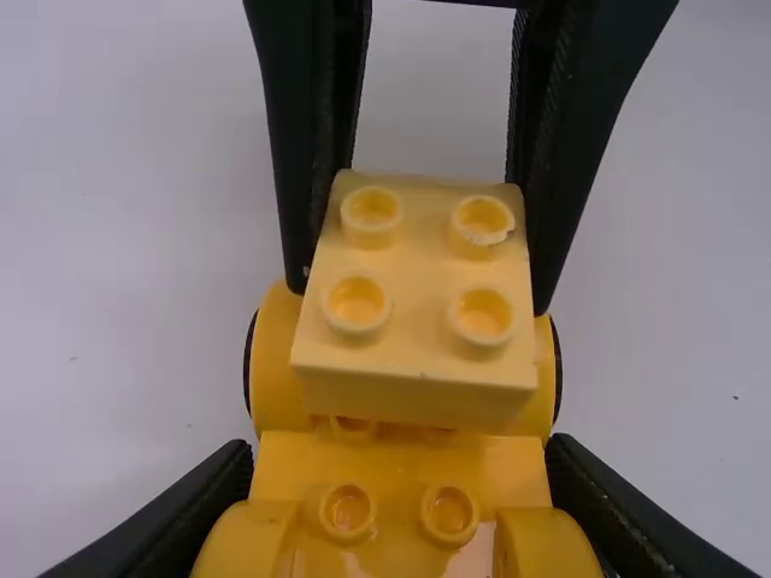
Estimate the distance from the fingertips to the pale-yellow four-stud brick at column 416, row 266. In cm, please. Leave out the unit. 4.5
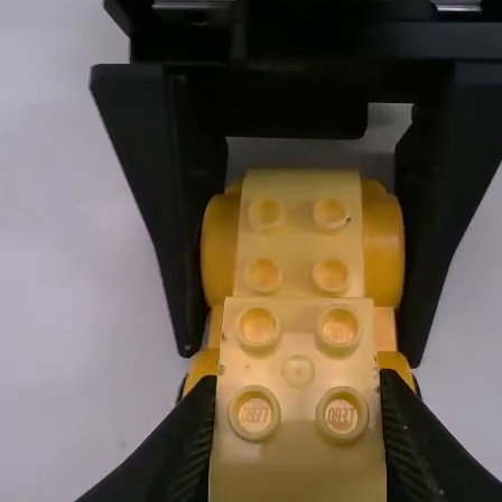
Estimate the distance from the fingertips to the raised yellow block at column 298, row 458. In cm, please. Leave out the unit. 1.6
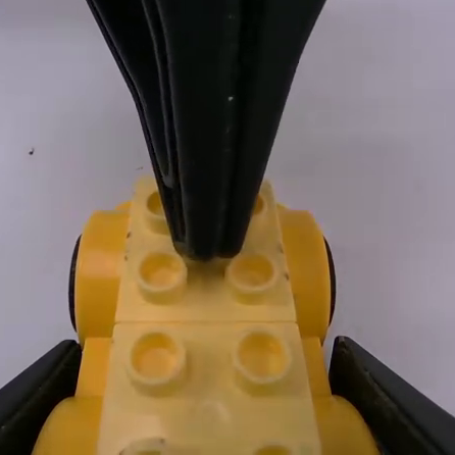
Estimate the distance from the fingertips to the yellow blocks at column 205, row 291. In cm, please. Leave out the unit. 3.2
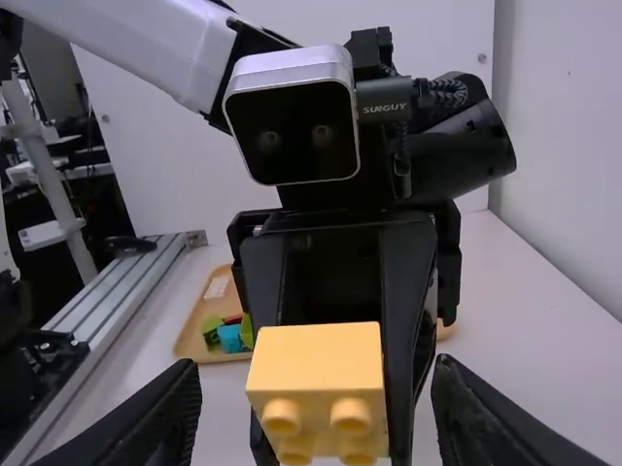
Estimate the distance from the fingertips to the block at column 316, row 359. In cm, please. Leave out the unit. 0.7
